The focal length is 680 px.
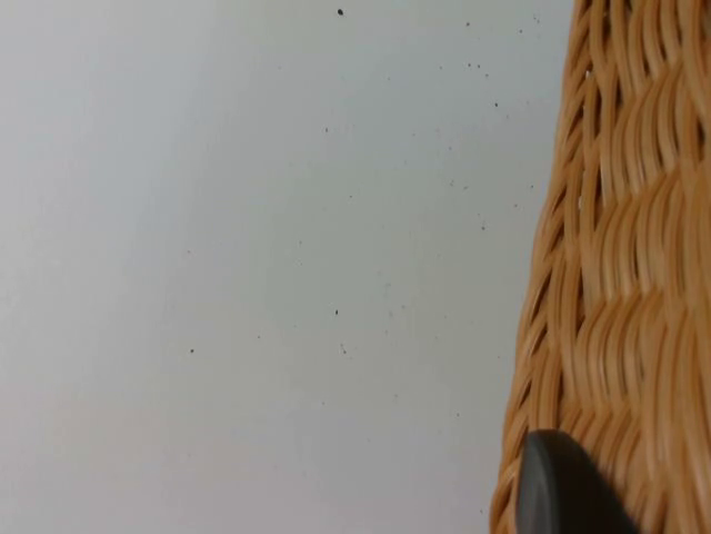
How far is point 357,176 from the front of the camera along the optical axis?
0.27 metres

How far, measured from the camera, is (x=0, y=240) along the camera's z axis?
22.6 centimetres

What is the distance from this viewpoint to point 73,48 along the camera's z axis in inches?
9.75

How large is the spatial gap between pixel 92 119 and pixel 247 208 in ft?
0.20

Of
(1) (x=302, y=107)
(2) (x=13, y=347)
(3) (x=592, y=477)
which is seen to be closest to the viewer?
(3) (x=592, y=477)

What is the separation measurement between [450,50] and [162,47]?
4.76 inches

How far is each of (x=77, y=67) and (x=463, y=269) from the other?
0.534 ft

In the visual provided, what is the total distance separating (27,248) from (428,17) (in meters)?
0.19

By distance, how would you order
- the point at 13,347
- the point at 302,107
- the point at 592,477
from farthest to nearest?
the point at 302,107, the point at 13,347, the point at 592,477

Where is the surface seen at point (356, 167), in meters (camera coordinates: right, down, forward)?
(-0.001, -0.045, 0.271)

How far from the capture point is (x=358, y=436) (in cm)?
24.7

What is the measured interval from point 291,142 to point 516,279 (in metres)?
0.11

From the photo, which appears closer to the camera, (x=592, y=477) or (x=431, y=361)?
(x=592, y=477)

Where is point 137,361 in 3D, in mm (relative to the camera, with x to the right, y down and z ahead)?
(-75, 27, 230)

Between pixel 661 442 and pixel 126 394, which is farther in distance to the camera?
pixel 126 394

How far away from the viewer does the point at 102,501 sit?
0.714ft

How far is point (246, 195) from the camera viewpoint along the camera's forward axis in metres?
0.26

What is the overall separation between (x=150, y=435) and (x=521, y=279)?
155mm

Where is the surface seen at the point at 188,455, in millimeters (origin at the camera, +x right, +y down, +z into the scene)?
(-57, 59, 228)

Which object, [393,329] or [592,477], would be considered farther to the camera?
[393,329]

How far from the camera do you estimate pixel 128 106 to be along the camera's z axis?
0.817 ft

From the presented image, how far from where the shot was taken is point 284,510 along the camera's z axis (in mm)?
233

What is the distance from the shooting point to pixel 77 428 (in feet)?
0.72
